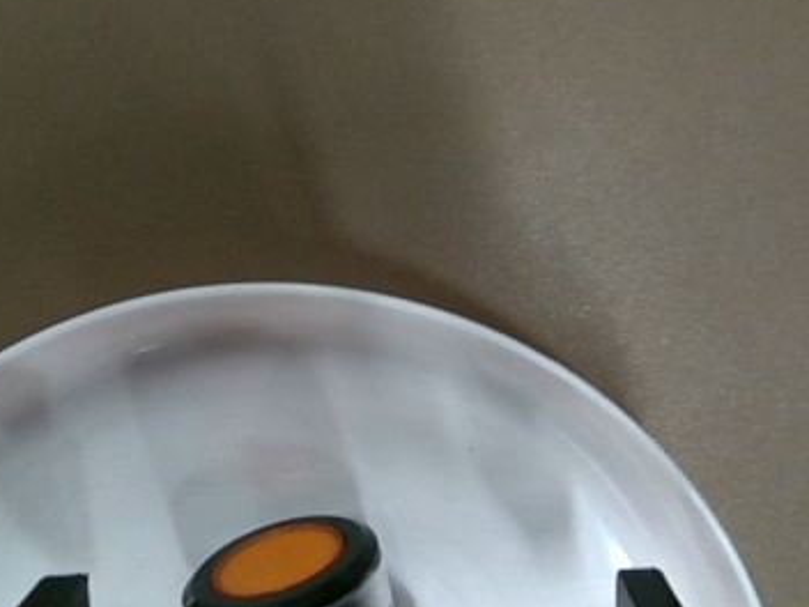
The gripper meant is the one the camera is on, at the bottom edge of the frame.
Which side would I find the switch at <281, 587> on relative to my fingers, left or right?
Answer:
left
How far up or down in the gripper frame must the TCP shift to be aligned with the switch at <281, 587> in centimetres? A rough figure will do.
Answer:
up: 1
